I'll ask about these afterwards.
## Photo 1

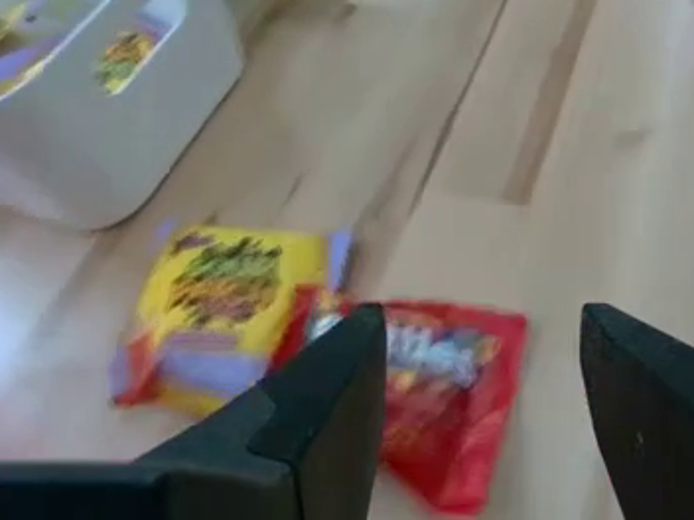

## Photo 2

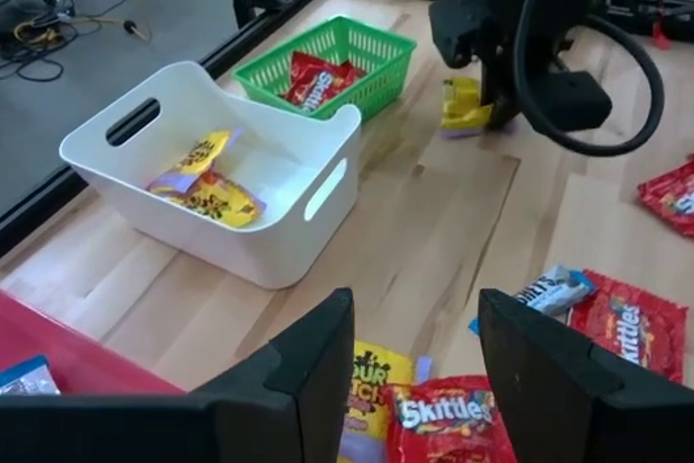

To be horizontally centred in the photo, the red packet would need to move left.
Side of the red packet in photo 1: right.
